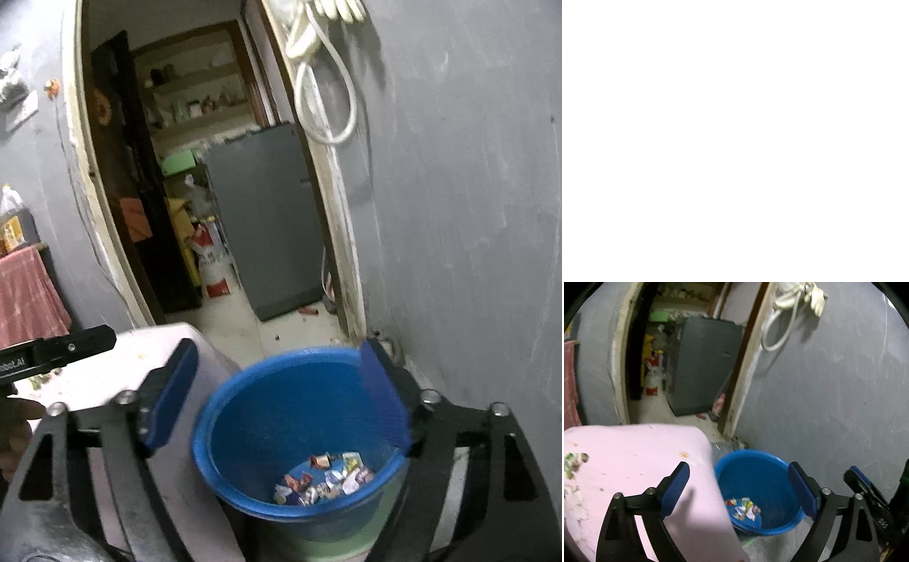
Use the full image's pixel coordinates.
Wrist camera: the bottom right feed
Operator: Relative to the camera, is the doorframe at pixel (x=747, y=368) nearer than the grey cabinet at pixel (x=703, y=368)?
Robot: yes
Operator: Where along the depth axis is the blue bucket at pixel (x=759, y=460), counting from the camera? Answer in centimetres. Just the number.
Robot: 40.7
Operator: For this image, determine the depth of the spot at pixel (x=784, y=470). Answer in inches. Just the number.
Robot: 15.1
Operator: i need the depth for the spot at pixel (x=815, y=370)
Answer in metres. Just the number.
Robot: 0.507
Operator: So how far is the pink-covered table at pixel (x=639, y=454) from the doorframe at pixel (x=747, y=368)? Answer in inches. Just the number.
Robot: 28.3
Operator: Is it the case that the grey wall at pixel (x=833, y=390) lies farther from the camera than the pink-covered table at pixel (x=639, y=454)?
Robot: yes
